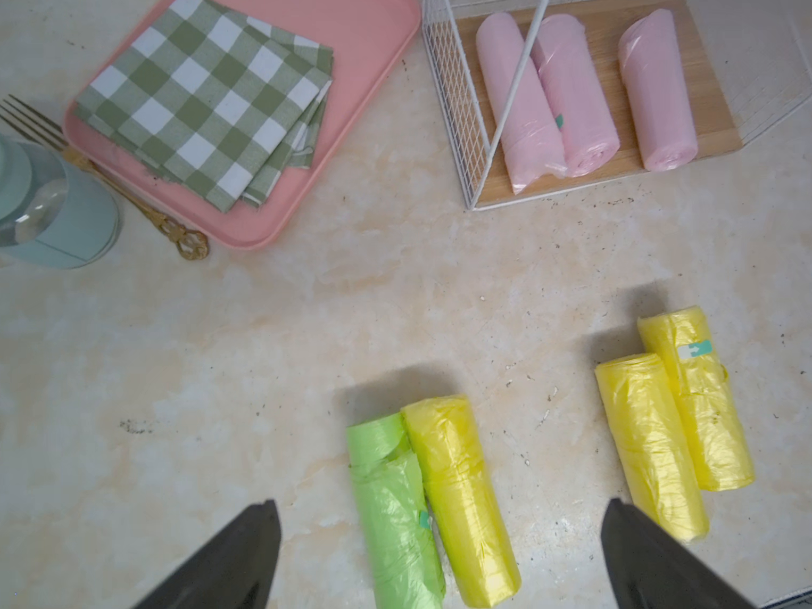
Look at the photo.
Prompt: How far ahead of the fingertips, along the gripper's axis, is the gold fork at <101, 169>?
Response: 10.7 inches

Prompt: Sideways, where's the gold fork at <101, 169> compared to the fingertips?
Response: Left by 11.4 inches

